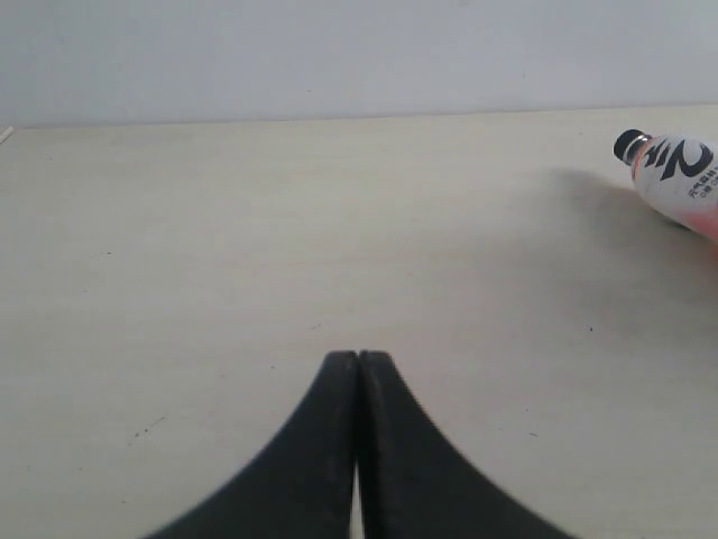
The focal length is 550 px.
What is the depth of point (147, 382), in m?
0.341
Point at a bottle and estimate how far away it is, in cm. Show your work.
Location: (674, 167)
Edges: (662, 213), (674, 135)
Size in pixels = sqrt((674 - 662)^2 + (213 - 135)^2) = 79 px
Physical size ≈ 6.4 cm
Depth = focal length * physical size / size in pixels = 550 * 6.4 / 79 = 44.6 cm
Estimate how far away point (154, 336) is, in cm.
37.3
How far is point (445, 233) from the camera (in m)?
0.466
